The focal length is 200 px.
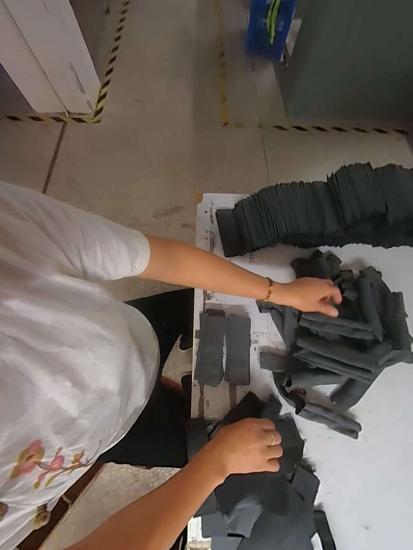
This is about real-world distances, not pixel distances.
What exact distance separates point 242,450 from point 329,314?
30.8cm

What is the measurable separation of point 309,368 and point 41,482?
46.9cm

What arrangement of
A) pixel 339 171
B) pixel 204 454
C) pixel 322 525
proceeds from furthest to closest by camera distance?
pixel 339 171 > pixel 322 525 > pixel 204 454

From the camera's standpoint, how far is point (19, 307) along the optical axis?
18.4 cm

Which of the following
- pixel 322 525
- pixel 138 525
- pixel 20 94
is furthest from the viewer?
pixel 20 94

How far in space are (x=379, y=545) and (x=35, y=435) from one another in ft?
2.13

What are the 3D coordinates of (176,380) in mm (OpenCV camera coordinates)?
(-171, 605, 1158)

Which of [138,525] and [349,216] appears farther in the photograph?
[349,216]

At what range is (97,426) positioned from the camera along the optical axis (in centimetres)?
24.8

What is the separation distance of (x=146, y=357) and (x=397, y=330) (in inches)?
21.76

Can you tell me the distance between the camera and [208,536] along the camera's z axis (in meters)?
0.39

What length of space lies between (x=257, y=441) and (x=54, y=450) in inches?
12.06

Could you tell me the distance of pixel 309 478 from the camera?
0.41 meters

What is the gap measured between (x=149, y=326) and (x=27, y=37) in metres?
2.23

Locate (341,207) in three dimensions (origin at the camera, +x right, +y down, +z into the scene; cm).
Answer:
(32.3, -16.2, 48.3)

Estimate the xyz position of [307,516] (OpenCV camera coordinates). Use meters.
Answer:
(0.197, 0.469, 0.391)

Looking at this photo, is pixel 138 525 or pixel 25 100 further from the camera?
pixel 25 100

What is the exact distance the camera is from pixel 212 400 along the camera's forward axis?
462 mm

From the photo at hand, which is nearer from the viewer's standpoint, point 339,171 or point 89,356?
point 89,356

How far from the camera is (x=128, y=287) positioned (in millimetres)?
1309

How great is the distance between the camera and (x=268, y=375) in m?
0.48

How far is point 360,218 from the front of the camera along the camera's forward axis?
46.4 cm

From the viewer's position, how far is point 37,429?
210 millimetres
